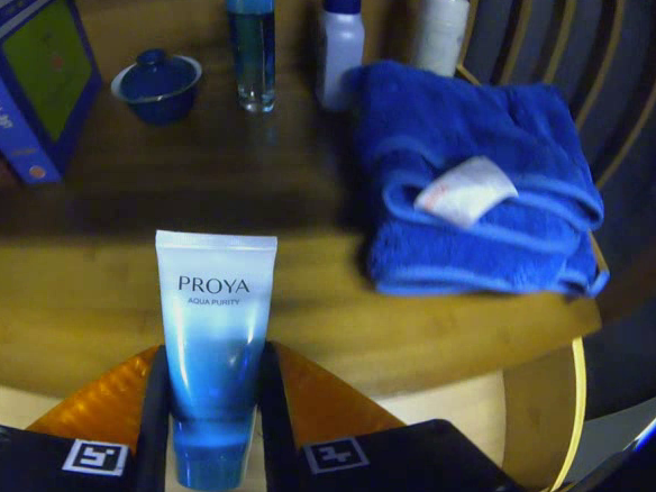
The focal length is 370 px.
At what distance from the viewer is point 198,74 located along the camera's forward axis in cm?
24.4

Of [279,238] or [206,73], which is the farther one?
[206,73]

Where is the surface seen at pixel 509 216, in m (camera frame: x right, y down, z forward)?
(0.093, -0.013, 0.169)

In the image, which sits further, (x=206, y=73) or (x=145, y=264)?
(x=206, y=73)

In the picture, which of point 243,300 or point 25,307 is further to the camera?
point 25,307

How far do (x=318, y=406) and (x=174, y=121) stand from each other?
0.267 metres

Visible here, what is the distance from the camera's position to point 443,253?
0.171 meters

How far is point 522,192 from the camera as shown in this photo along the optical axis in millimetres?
170

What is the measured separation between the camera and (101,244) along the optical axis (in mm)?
200

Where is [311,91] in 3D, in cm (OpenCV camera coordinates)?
(-0.8, -15.8, 30.7)

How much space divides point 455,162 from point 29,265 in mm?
265

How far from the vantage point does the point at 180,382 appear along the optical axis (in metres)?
0.115

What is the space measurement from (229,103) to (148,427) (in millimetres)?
292

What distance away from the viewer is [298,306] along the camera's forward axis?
0.195 metres

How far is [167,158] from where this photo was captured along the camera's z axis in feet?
0.810

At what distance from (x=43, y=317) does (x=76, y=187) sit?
0.120m

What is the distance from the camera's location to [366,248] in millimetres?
219
